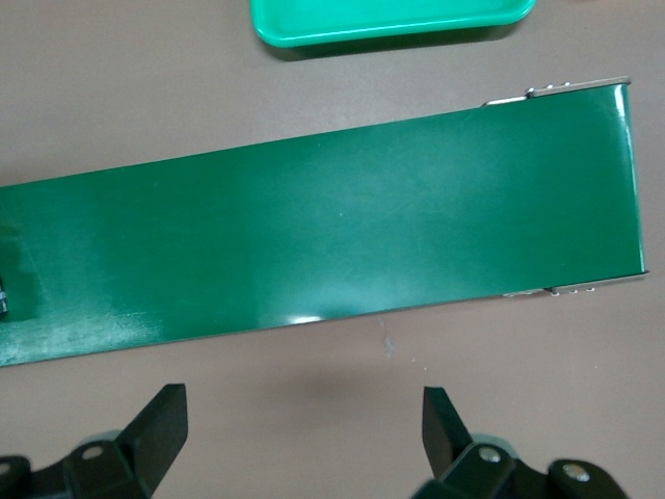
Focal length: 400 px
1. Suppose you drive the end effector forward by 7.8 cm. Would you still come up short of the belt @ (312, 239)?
yes
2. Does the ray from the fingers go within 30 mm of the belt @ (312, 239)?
no
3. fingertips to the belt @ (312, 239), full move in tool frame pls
left 0.6 cm, up 5.0 cm, forward 16.5 cm
